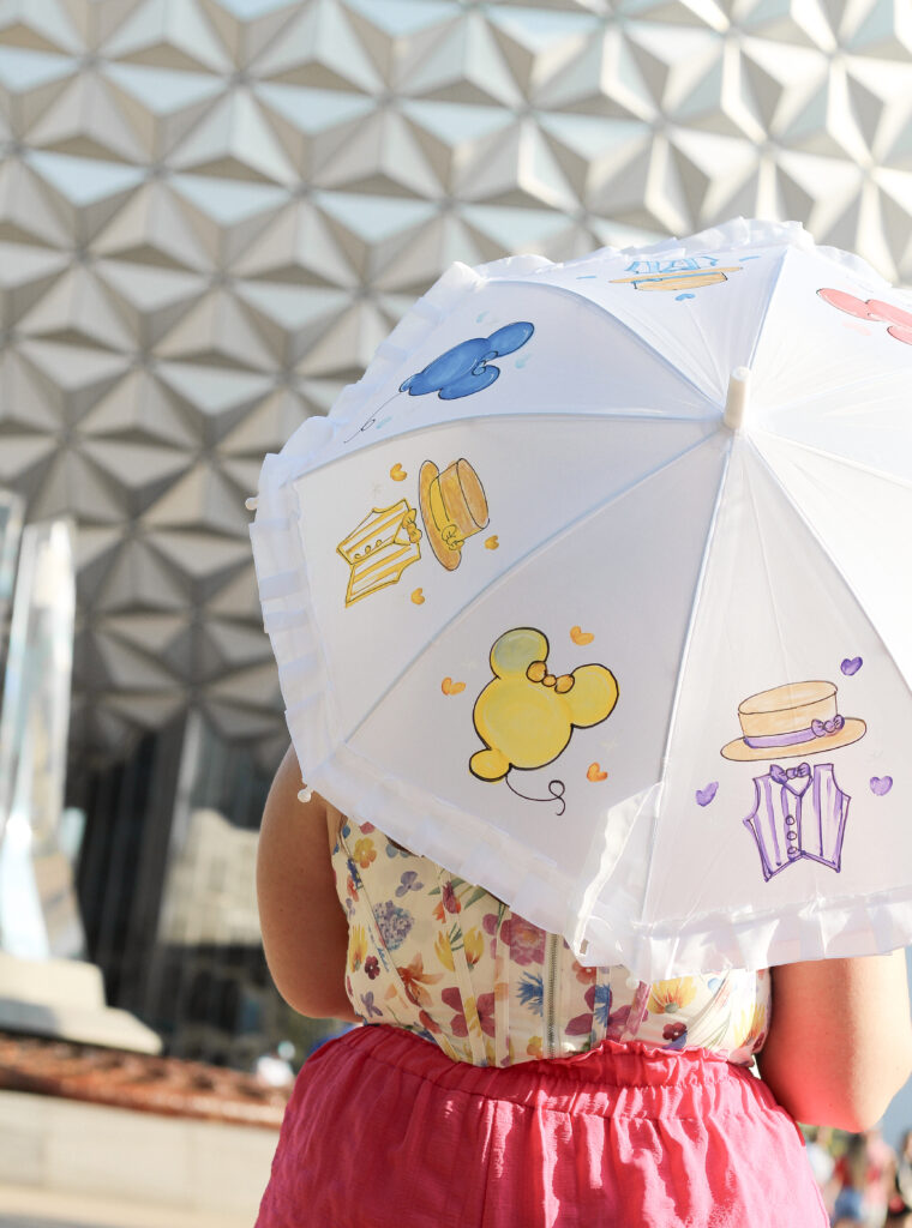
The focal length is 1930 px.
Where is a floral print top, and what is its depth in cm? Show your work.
Pixel: (509, 971)
Endpoints: (351, 920), (756, 1049)
Apparent size = sqrt((756 - 351)^2 + (1049 - 920)^2) = 425 px
True size: about 32.0 cm
Distance = focal length * true size / apparent size = 1930 * 32.0 / 425 = 145.3 cm
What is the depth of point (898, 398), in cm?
150.6
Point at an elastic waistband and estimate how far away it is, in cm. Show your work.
Pixel: (569, 1076)
Endpoints: (315, 1054), (768, 1094)
Apparent size = sqrt((768 - 315)^2 + (1094 - 1054)^2) = 455 px
True size: about 34.0 cm
Distance = focal length * true size / apparent size = 1930 * 34.0 / 455 = 144.2 cm
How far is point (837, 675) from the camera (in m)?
1.416
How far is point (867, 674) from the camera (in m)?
1.416
